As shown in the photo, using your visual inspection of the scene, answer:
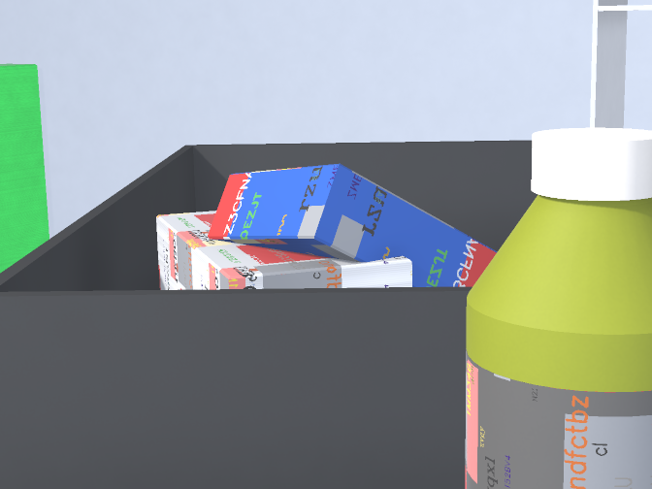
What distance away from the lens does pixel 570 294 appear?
0.787 feet

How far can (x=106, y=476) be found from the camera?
34.7 centimetres

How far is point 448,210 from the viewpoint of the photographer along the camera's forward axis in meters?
0.72

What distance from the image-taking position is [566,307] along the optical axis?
23.9 centimetres

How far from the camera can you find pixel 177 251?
440 mm

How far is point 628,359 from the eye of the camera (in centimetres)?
23.6

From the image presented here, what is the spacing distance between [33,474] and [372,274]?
12.5cm

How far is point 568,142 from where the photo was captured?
245 millimetres

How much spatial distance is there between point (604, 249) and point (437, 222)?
0.509ft

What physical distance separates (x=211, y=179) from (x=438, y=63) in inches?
88.08

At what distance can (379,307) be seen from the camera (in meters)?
0.33

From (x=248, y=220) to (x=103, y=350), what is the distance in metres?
0.09

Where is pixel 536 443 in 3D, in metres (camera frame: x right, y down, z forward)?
(0.046, 0.044, 0.245)

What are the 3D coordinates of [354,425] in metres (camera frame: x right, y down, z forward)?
(0.009, 0.055, 0.341)

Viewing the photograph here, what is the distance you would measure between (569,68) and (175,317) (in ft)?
8.33

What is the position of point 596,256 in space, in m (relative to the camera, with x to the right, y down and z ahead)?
(0.058, 0.003, 0.242)

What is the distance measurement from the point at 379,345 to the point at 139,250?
24.7 cm

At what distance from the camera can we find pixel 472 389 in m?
0.26
